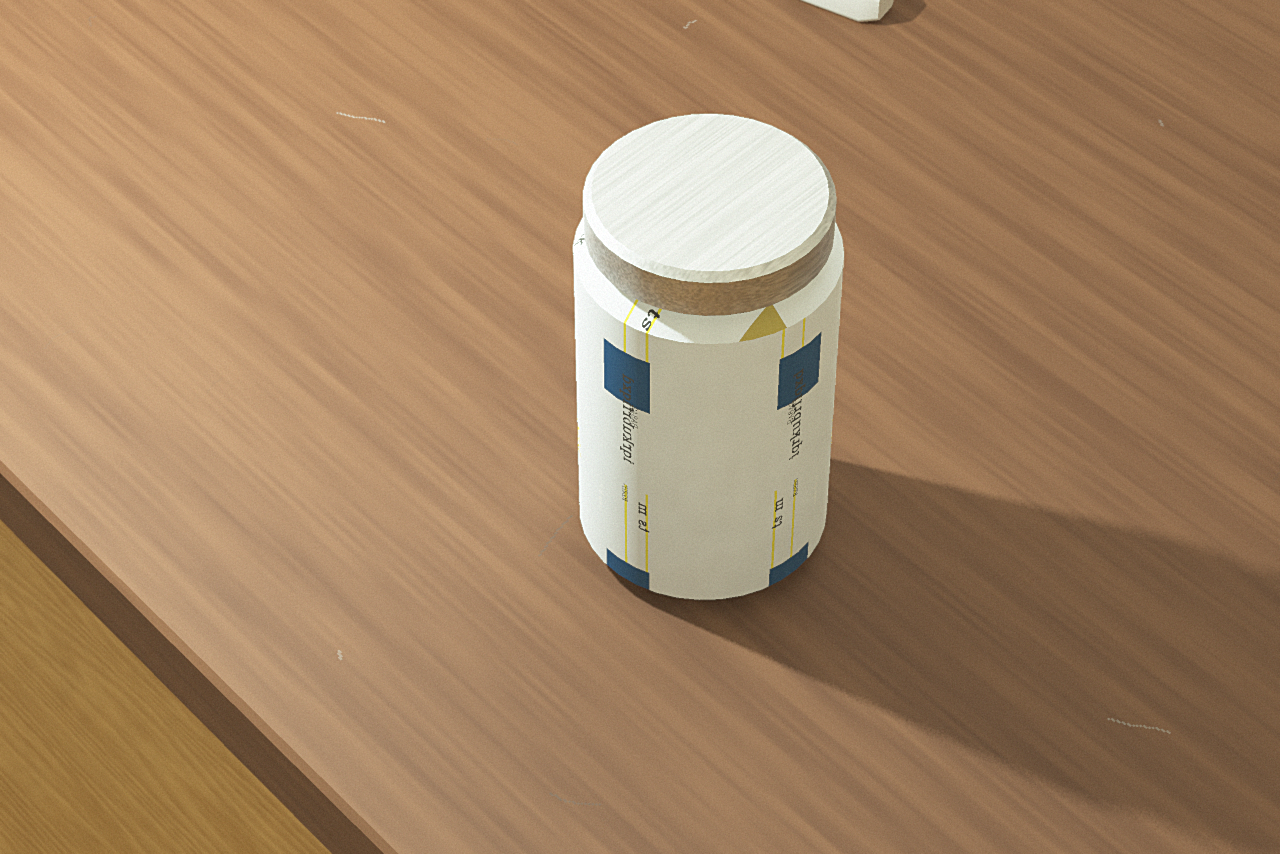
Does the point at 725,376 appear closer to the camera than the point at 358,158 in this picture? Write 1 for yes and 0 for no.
1
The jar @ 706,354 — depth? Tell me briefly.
Approximately 27.9 inches.
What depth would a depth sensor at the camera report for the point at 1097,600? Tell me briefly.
Approximately 30.8 inches.
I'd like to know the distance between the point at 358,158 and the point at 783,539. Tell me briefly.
~8.8 inches
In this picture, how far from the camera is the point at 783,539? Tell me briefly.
Around 30.2 inches.
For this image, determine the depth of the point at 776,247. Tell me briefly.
27.6 inches.
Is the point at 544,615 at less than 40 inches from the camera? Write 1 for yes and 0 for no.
1
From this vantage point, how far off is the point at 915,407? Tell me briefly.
The depth is 32.8 inches.
